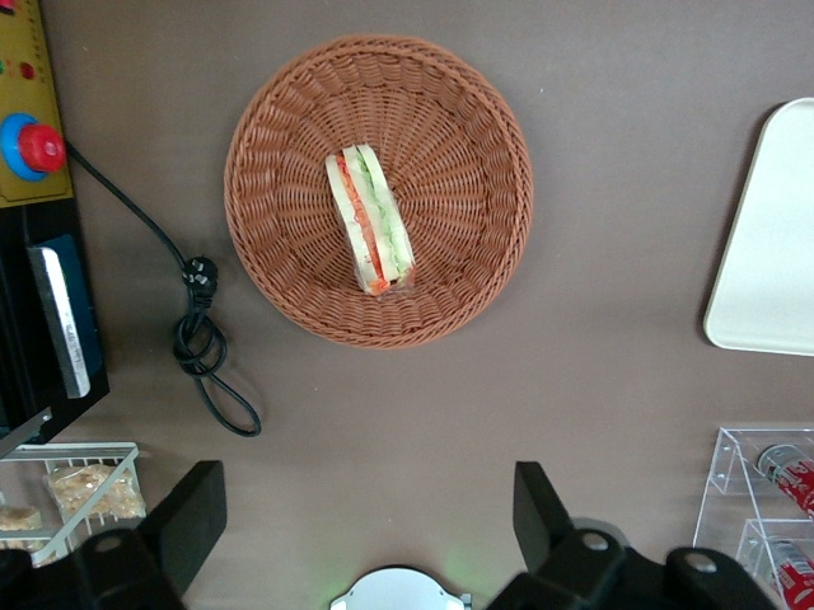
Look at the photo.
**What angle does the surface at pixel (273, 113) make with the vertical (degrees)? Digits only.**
30

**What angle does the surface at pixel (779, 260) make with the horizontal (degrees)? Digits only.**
1

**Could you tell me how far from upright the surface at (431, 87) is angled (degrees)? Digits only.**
28

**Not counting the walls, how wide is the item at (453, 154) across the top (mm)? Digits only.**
274

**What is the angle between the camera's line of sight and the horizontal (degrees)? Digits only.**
72

